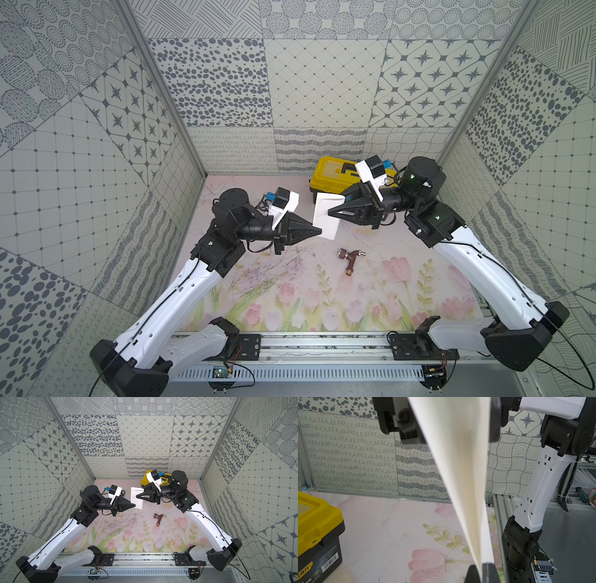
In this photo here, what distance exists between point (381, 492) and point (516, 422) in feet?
2.00

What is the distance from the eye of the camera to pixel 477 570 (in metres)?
0.09

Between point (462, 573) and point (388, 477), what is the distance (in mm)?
476

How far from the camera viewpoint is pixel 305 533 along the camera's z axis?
1.520 ft

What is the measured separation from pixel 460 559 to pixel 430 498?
34.0 centimetres

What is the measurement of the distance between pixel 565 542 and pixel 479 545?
2.315 ft

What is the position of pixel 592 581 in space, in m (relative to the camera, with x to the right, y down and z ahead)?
(0.412, 0.243, 0.544)

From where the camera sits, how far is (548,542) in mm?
657

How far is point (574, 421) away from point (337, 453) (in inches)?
32.22

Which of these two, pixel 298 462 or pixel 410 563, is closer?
pixel 410 563

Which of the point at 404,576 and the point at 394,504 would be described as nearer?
the point at 404,576

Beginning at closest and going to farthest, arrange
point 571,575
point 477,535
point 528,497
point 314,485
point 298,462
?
point 477,535, point 528,497, point 571,575, point 298,462, point 314,485

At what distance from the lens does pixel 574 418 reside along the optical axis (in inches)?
13.63

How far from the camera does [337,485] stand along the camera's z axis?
0.92 metres

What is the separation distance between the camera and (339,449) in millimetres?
827

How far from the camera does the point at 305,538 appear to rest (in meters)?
0.46

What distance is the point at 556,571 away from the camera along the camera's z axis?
0.57 metres

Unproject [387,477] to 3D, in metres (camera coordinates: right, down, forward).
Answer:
(-0.231, -0.053, 0.868)

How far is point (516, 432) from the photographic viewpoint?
698 millimetres

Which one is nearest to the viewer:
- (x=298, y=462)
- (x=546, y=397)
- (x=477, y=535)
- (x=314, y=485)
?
(x=477, y=535)

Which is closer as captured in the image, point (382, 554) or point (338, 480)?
point (382, 554)

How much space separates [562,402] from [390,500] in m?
0.66

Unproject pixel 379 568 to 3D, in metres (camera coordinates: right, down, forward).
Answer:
(-0.164, 0.185, 0.591)
